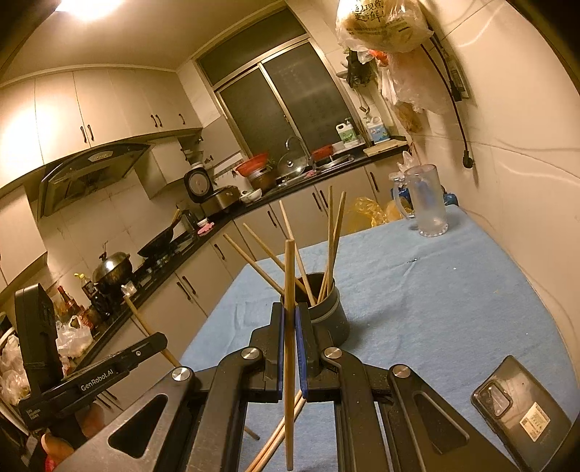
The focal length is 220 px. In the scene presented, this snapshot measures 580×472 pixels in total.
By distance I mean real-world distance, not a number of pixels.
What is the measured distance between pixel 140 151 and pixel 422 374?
1706 mm

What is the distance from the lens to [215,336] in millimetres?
473

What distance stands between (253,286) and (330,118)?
1.802 m

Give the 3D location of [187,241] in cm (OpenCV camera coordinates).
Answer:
(-73.3, -7.2, 156.9)

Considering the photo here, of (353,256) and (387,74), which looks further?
(387,74)

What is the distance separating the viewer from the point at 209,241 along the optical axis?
1479mm

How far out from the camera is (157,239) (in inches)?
51.11

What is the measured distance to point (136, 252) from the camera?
141.7 centimetres

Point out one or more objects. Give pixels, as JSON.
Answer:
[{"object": "black phone", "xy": [522, 414]}, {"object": "clear glass mug", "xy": [428, 203]}]

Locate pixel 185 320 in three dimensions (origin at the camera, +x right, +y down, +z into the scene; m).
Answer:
(-0.558, 0.388, 1.121)

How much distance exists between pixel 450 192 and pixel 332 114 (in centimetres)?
140.9

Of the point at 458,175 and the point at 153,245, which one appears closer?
the point at 458,175

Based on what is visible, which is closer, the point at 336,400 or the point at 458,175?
the point at 336,400

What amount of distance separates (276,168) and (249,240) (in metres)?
0.754

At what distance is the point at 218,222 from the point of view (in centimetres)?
164.4

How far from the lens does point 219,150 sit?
2.030 m

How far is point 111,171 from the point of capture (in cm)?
111.8

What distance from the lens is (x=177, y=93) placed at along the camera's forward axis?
5.387 ft
